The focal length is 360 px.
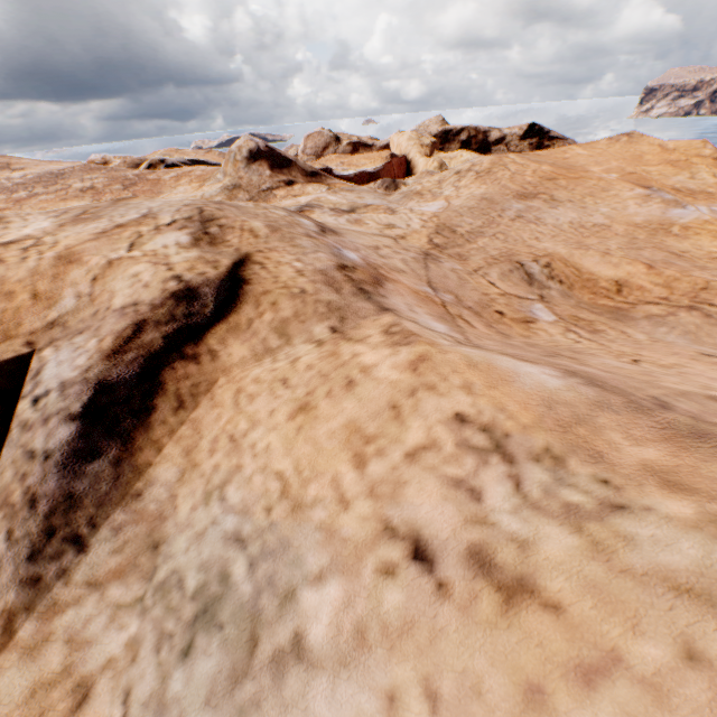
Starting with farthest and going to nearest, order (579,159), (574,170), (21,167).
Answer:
(21,167), (579,159), (574,170)

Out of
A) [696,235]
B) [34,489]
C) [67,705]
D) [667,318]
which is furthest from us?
[696,235]

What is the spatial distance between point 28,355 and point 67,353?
0.49 meters

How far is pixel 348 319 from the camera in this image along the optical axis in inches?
173

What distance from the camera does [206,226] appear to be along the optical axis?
5.76 m

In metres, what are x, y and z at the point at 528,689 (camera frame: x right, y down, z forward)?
(0.71, 1.38, 1.49)

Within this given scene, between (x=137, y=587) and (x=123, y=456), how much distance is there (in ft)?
3.81

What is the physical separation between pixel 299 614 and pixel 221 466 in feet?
4.91

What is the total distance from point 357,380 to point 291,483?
1.02 metres

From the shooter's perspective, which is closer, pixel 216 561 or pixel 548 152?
pixel 216 561

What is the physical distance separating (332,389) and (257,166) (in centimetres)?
2030

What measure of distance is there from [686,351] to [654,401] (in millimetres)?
3248

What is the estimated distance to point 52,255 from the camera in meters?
4.99

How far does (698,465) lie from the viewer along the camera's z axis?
2018 mm

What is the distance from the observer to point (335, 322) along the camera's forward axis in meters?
4.38

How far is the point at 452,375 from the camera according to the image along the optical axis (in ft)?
9.48

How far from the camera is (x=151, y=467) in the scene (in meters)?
3.51

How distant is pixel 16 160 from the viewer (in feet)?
134

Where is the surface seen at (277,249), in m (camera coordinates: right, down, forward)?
(-1.22, -1.65, 5.40)

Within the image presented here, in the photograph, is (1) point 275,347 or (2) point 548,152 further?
(2) point 548,152

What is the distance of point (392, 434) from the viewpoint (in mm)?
2713

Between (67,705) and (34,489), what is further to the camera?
(34,489)

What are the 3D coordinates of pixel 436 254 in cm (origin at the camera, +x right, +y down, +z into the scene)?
(170, -227, 785)
